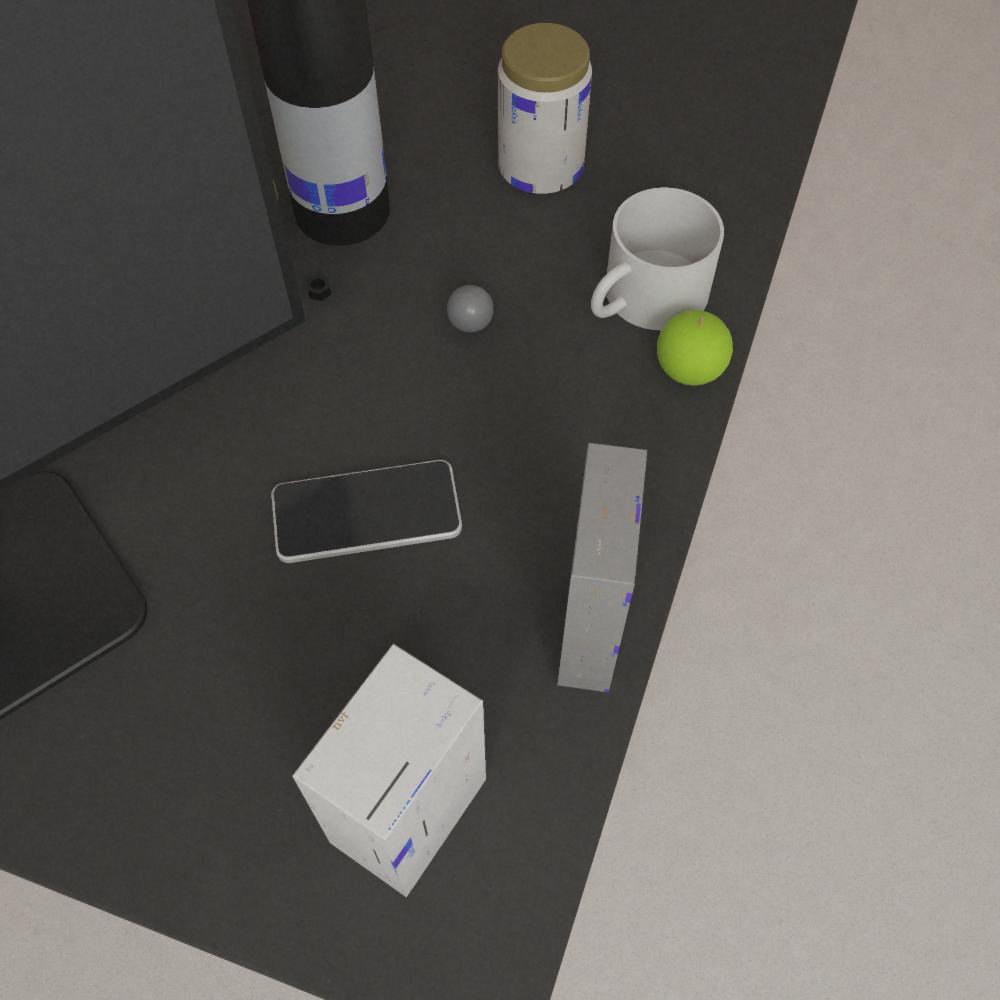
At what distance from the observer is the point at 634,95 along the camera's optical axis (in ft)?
3.639

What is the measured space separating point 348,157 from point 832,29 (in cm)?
56.4

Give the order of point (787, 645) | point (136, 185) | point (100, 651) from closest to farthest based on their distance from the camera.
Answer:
point (136, 185) → point (100, 651) → point (787, 645)

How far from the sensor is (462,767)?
67.4cm

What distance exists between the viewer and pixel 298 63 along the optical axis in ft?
2.756

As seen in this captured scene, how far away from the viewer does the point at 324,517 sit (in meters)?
0.860

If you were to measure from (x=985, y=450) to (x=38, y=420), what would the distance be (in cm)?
154.8

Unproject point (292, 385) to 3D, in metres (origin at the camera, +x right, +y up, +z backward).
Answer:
(-0.173, 0.096, -0.932)

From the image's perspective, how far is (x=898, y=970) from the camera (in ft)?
4.671

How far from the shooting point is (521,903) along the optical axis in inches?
28.55

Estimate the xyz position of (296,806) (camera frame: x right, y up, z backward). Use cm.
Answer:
(-13.8, -20.8, -75.7)

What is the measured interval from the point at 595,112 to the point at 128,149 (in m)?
0.600

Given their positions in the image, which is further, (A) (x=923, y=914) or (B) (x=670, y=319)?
(A) (x=923, y=914)

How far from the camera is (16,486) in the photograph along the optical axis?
871 millimetres

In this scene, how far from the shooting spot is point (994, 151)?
2.161 meters

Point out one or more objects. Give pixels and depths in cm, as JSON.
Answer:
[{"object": "jar", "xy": [543, 107], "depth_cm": 94.8}, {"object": "ball", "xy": [470, 308], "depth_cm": 92.8}]

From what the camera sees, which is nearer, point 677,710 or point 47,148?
point 47,148

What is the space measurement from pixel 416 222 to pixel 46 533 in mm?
425
